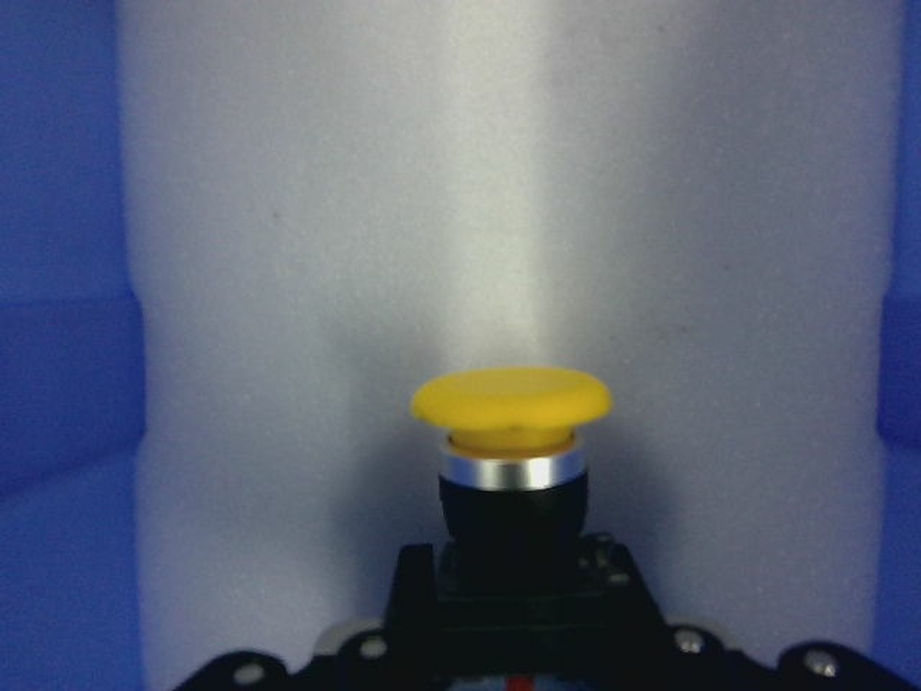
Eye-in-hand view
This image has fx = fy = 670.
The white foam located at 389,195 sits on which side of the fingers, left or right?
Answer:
Left.
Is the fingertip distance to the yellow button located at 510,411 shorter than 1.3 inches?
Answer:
No.
